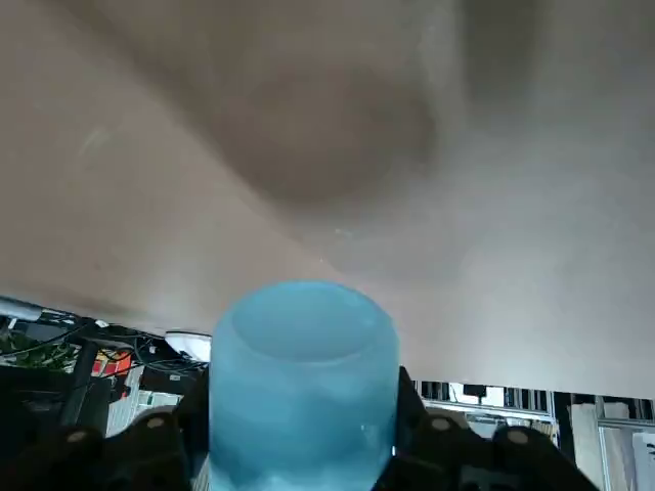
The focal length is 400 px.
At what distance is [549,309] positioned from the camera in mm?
270

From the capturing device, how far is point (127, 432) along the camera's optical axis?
10.0 cm

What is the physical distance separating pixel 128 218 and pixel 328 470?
0.530ft

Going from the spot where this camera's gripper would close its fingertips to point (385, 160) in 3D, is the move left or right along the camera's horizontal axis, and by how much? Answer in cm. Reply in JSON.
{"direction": "right", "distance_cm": 2.6}

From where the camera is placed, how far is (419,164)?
128 millimetres

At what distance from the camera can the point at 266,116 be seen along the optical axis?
114 mm

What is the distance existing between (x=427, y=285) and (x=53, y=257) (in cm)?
27.4

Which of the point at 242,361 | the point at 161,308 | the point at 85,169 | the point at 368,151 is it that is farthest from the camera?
the point at 161,308

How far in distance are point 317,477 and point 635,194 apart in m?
0.132

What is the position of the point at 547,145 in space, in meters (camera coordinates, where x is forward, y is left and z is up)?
(0.112, -0.062, 0.030)

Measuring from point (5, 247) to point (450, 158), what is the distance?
1.040ft

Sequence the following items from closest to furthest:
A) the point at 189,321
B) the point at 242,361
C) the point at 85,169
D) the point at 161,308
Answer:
the point at 242,361, the point at 85,169, the point at 161,308, the point at 189,321

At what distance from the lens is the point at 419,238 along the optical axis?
7.26 inches

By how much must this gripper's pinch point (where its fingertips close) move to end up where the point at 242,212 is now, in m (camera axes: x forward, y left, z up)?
(0.024, 0.031, 0.068)

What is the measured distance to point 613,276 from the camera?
0.199 meters

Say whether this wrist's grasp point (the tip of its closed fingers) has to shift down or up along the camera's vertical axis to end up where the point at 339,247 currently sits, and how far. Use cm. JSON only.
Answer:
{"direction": "up", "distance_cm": 5.3}

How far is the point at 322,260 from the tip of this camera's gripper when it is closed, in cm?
8.6

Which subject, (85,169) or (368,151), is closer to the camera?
(368,151)

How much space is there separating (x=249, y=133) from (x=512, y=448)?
0.369ft

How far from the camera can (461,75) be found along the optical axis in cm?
9.2

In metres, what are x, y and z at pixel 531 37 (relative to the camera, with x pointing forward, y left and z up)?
(0.081, -0.042, 0.044)

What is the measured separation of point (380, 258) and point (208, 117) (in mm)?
123

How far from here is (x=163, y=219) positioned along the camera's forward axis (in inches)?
7.87

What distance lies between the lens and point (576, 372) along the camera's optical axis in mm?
557

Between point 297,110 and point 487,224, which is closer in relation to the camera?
point 297,110

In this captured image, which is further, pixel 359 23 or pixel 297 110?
pixel 297 110

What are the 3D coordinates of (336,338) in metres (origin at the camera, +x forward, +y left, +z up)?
(0.112, -0.002, -0.025)
